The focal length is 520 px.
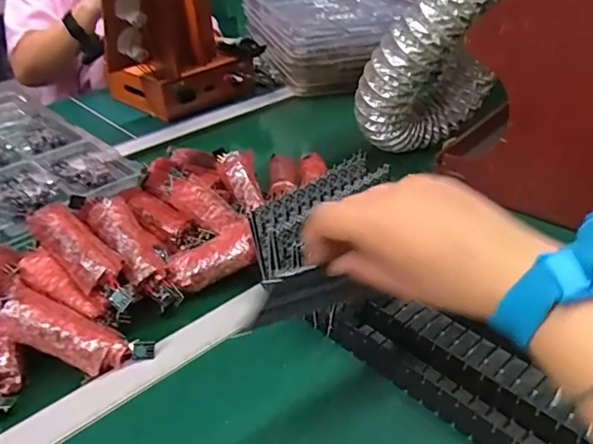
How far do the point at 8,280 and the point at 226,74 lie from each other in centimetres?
65.4

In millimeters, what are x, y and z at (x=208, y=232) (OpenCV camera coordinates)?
(-98, 11, 576)

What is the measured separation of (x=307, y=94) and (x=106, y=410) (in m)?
0.796

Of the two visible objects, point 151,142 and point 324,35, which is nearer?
point 151,142

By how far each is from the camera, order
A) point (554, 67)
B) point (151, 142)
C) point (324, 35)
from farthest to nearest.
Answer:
point (324, 35) → point (151, 142) → point (554, 67)

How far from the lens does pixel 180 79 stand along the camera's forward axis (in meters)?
0.967

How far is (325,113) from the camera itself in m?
1.110

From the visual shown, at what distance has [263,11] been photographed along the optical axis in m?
1.266

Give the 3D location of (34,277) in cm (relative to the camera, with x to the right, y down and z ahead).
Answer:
(-24.8, 5.3, 49.3)

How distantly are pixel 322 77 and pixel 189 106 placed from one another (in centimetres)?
27.7

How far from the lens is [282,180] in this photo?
701 mm

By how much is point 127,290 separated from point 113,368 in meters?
0.073

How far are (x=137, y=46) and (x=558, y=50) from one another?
0.688 m

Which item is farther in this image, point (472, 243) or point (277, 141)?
point (277, 141)

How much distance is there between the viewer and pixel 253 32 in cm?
131.4

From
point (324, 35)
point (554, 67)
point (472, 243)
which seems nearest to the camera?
point (472, 243)

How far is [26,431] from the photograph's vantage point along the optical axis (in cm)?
41.5

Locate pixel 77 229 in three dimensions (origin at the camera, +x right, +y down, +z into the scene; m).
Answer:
(-0.211, 0.007, 0.502)

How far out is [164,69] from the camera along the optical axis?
0.974 meters

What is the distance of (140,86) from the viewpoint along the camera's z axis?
104.6cm

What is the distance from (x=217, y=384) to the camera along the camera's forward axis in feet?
1.457

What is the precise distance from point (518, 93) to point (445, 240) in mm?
418

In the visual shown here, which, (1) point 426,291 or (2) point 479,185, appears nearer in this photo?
(1) point 426,291
